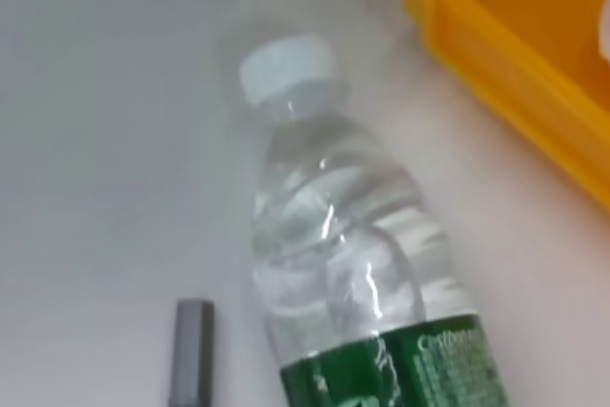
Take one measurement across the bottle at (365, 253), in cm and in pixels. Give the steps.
Actual span ≈ 5.9 cm
Edge pixels: (255, 285), (441, 232)
Apparent span = √((441 − 255)² + (285 − 232)²) = 193 px
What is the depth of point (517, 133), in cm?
33.2
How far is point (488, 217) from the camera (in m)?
0.322
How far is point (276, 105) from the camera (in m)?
0.335
